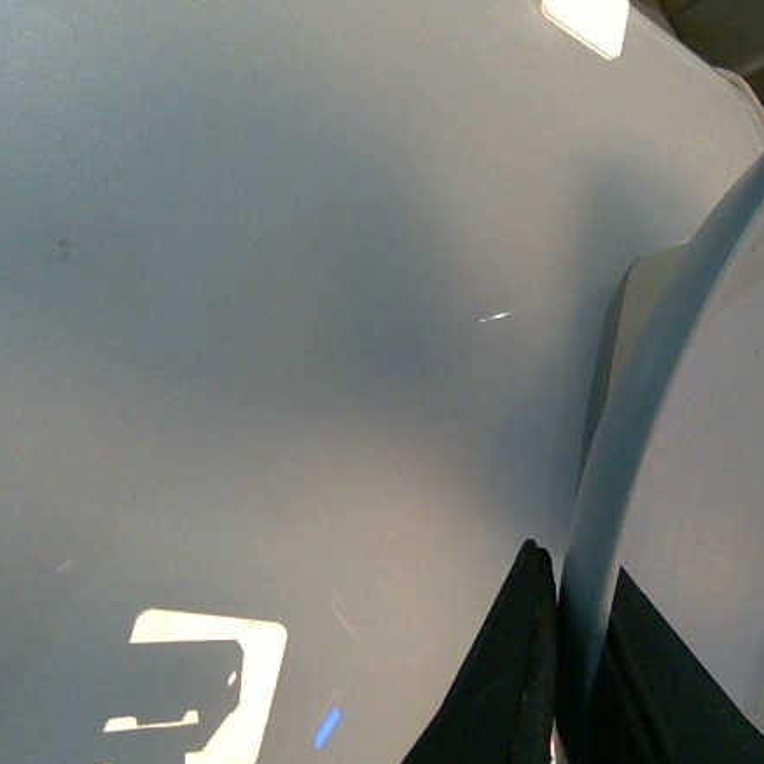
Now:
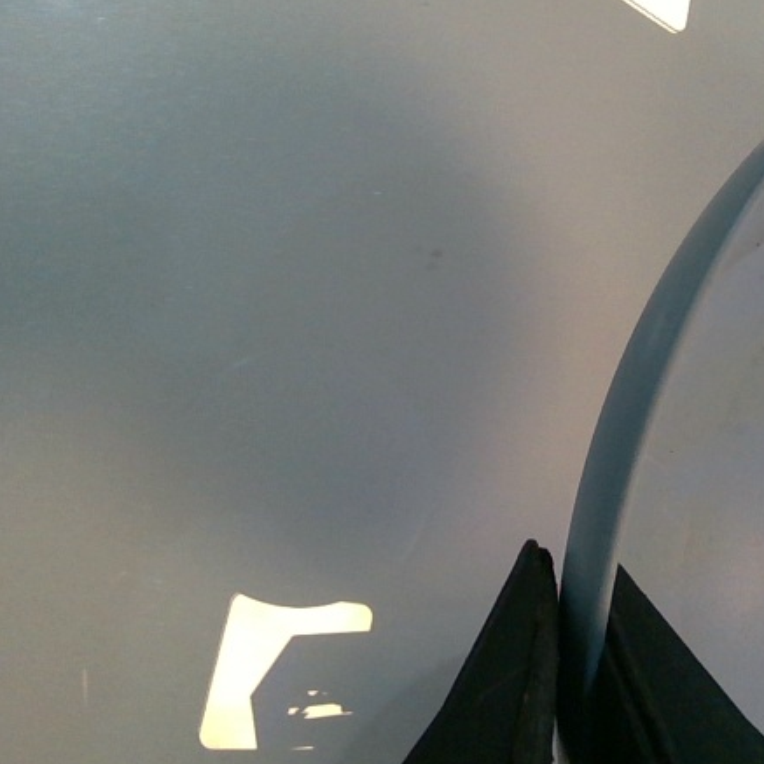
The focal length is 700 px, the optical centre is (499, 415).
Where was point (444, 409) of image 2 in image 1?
[23, 386]
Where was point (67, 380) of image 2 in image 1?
out of view
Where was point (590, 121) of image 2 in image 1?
[234, 103]
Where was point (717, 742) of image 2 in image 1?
on the gripper
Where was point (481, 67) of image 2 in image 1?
[90, 44]
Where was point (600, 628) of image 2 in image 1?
on the gripper
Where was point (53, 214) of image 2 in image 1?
out of view
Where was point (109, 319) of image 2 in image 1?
out of view
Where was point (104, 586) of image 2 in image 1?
out of view
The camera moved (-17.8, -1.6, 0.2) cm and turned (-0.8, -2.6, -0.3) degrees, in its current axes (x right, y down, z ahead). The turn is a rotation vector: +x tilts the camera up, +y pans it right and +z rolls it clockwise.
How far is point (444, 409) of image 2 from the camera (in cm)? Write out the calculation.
Same point in image 1: (23, 386)
Lens distortion: small
With the camera's turn undone = (23, 386) rotated by (0.8, 2.6, 0.3) degrees = (68, 375)
Shift in x = 68 - 444 = -376 px
Pixels from centre = 68 - 499 = -431 px
Depth = (focal length × move right - pixels from centre × move ahead) / shift = (700 × (-17.8) - (-431) × 0.2) / (-376) = (-12460 - (-86.2)) / (-376) = -12373.8 / (-376) = 32.9 cm
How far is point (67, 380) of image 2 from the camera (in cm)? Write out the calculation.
Same point in image 1: out of view, so can't triangulate
Depth by eye ≈ 24.6 cm
